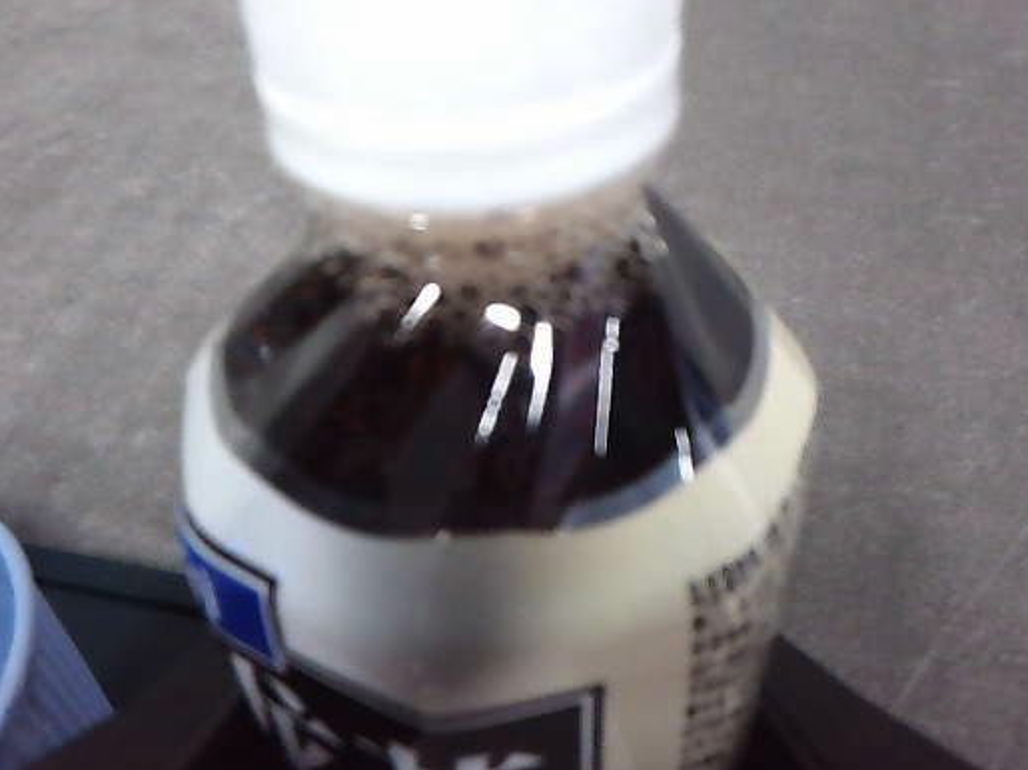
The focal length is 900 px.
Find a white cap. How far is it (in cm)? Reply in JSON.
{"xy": [462, 54], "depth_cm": 6.4}
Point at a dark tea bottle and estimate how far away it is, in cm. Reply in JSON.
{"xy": [498, 433], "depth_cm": 7.0}
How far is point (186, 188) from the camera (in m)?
0.42
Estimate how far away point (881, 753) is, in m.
0.08
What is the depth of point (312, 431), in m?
0.07
